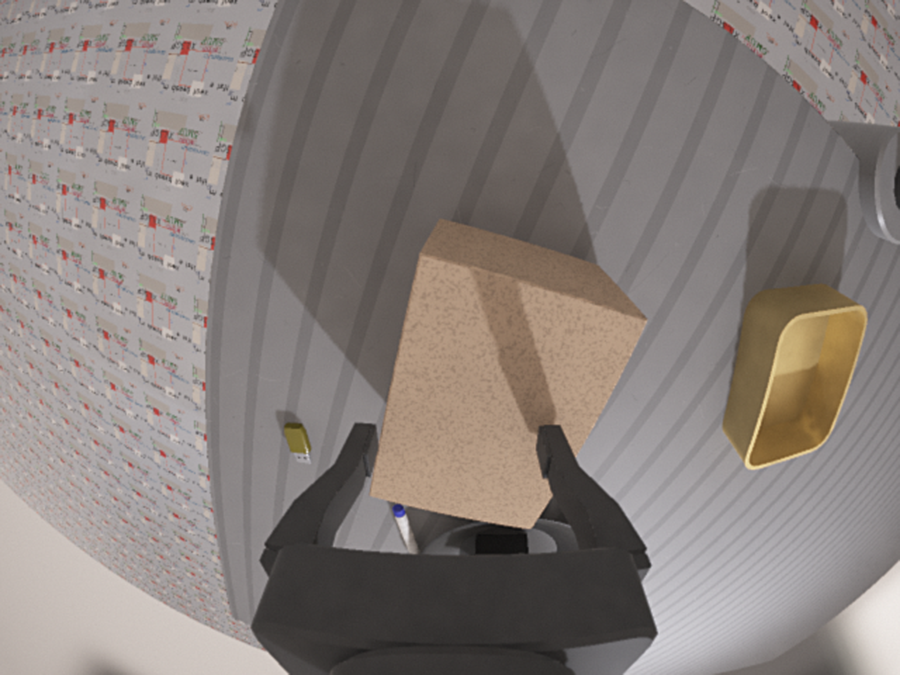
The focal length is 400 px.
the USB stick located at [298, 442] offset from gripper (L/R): 11.8 centimeters left
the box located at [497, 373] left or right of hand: right
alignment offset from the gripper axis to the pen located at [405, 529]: 4.3 centimeters left, 16.9 centimeters down
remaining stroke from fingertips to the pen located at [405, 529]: 8.2 centimeters
